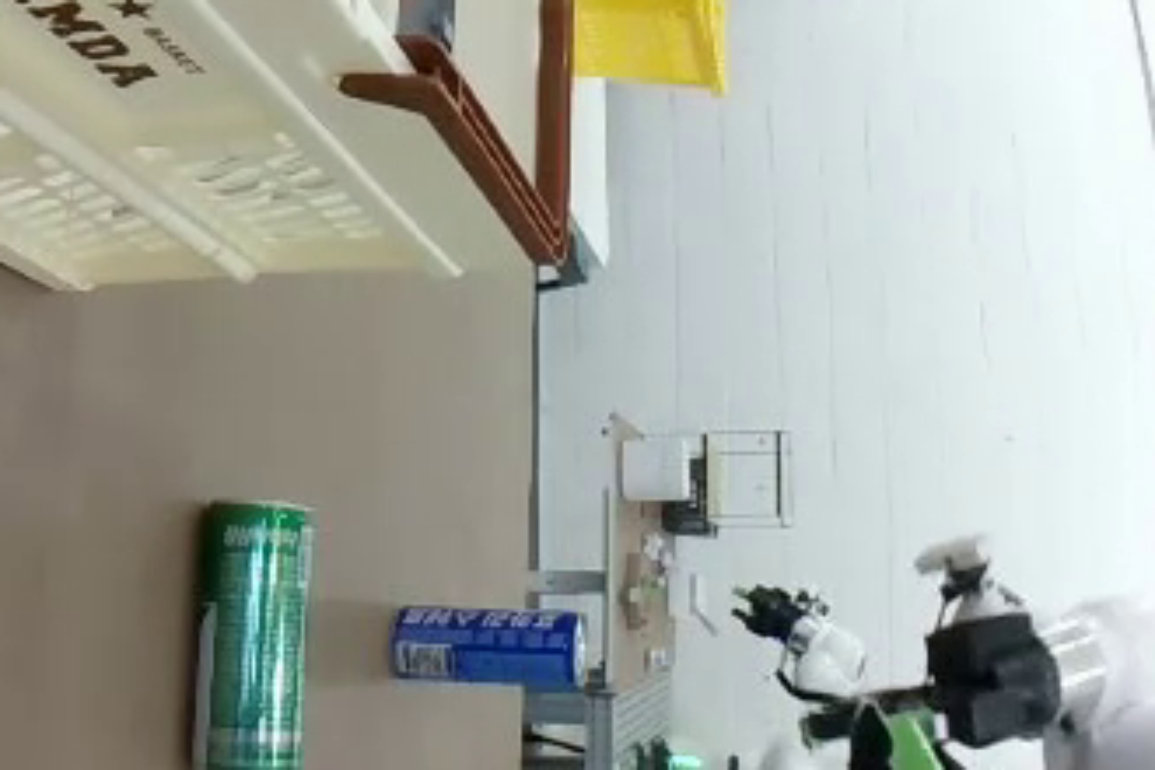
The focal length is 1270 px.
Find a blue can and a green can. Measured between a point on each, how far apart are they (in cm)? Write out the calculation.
Blue can: pixel (442, 642), depth ≈ 85.0 cm
Green can: pixel (257, 554), depth ≈ 58.3 cm
Difference across the image ≈ 12.4 cm
Depth difference = 85.0 − 58.3 = 26.7 cm
Total distance = √(difference across the image² + depth difference²) = √(12.4² + 26.7²) = 29.4 cm
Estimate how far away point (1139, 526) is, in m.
3.765
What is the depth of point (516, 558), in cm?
118.9
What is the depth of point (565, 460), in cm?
462.9
